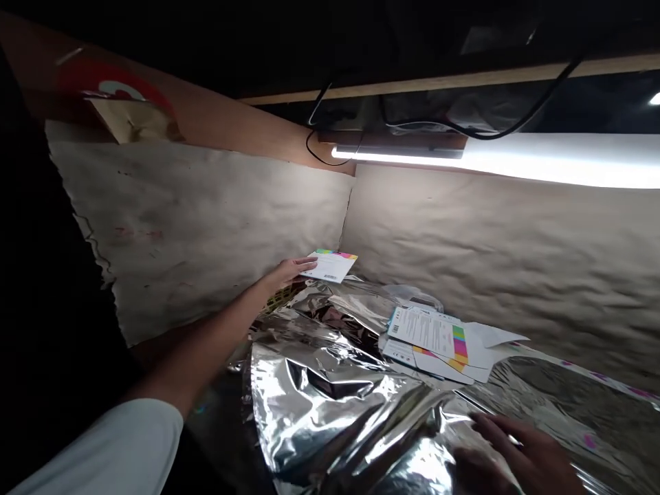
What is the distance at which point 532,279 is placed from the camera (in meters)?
0.485

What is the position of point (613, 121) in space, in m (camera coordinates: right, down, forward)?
(0.461, -0.273, 0.290)

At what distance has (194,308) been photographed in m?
0.486

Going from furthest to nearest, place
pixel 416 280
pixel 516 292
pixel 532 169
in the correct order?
pixel 416 280, pixel 516 292, pixel 532 169

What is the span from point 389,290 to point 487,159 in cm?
55.8

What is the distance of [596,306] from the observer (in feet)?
1.370

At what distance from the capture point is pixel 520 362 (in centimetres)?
48.0

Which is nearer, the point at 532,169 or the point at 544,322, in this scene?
the point at 532,169

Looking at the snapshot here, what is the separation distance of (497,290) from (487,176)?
1.314ft

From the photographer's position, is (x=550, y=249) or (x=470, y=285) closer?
(x=550, y=249)

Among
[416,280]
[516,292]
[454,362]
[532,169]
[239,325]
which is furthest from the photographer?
[416,280]

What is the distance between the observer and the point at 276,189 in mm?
499

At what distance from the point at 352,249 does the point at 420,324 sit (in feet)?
1.299

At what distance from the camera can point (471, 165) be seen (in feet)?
1.106

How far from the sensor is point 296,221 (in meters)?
0.594

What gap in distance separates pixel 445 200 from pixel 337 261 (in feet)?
1.201

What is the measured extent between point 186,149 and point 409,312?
683 millimetres

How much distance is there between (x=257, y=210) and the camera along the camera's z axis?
484mm

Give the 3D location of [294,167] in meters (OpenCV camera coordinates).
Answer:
(-0.080, -0.244, 0.513)

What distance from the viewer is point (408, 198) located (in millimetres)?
597

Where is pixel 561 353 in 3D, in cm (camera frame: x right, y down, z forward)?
(61.1, 37.1, 49.3)

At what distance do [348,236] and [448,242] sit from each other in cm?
34.9

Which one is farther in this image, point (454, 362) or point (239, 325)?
point (454, 362)
